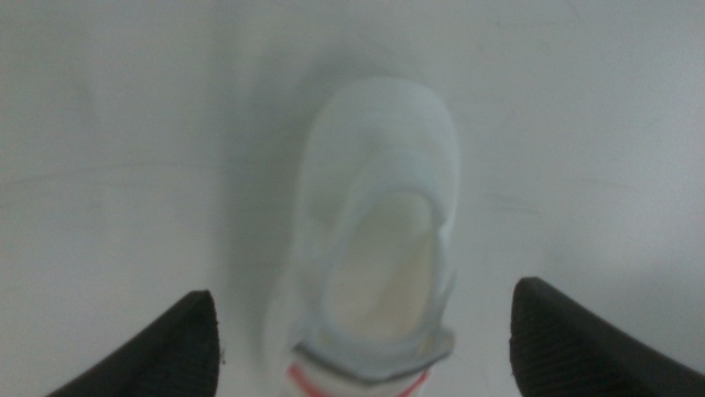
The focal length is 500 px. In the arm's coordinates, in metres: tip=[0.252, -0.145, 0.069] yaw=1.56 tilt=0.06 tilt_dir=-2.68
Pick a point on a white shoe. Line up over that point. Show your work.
White shoe: at (356, 335)
Going straight down, the gripper lands at: (371, 259)
Offset right in the picture ≈ -0.006 m
Offset up in the picture ≈ -0.020 m
Picture right, in the arm's axes = (cos(yaw), sin(yaw)) = (cos(1.56), sin(1.56)) = (0.011, 1.000)
Picture up, in the arm's axes = (-sin(yaw), cos(yaw)) = (-1.000, 0.011)
Move = offset right · picture right + offset up · picture up = -0.006 · (0.011, 1.000) + (-0.020) · (-1.000, 0.011) = (0.020, -0.006) m
Target = tip + move = (0.252, -0.145) + (0.020, -0.006) = (0.272, -0.151) m
Distance to move = √(0.020² + (-0.006)²) = 0.021 m
Lined up to begin with (within 0.02 m)? 0.021 ≥ 0.02, so no
